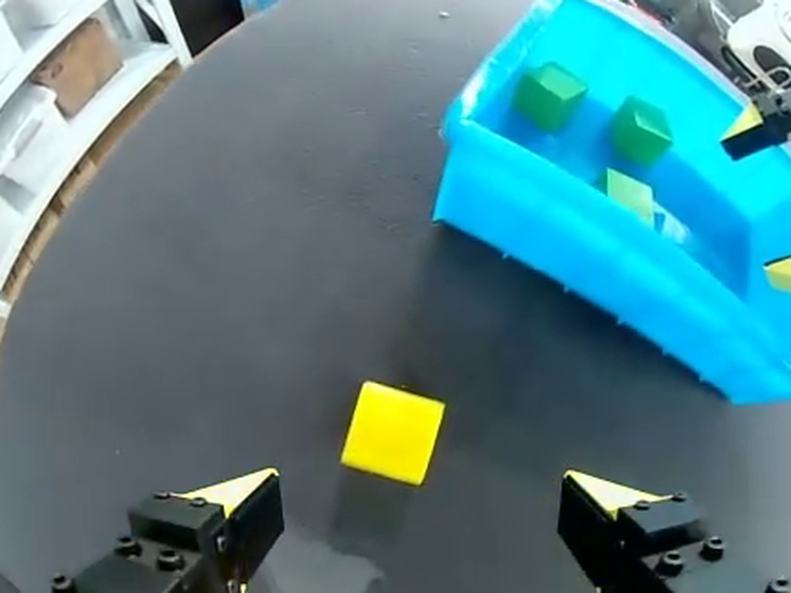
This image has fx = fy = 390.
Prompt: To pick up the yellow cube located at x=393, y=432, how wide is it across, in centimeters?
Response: 3.0 centimeters wide.

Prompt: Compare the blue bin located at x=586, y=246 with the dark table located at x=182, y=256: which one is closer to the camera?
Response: Going with the blue bin.

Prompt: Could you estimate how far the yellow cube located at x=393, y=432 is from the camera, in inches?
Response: Estimated at 5.3 inches.

